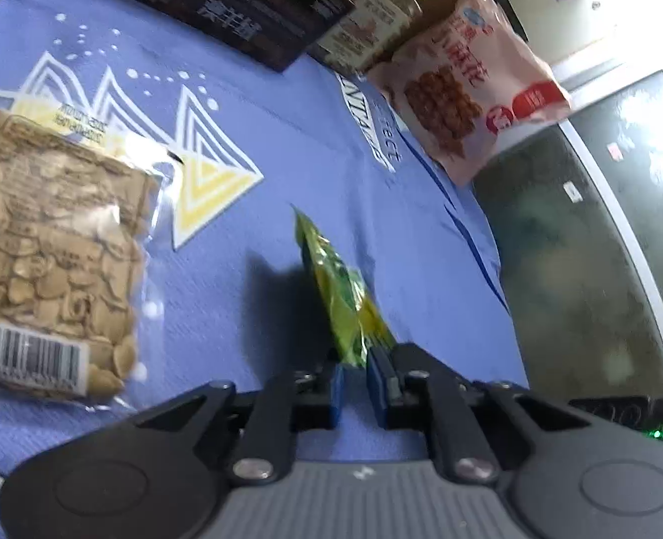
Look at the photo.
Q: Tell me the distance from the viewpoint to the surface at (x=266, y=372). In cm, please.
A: 14.4 centimeters
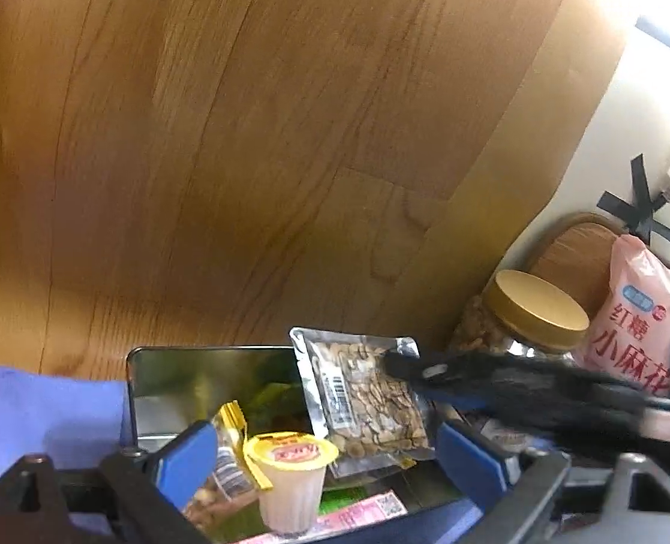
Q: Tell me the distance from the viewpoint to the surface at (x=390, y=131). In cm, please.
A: 27.0 centimeters
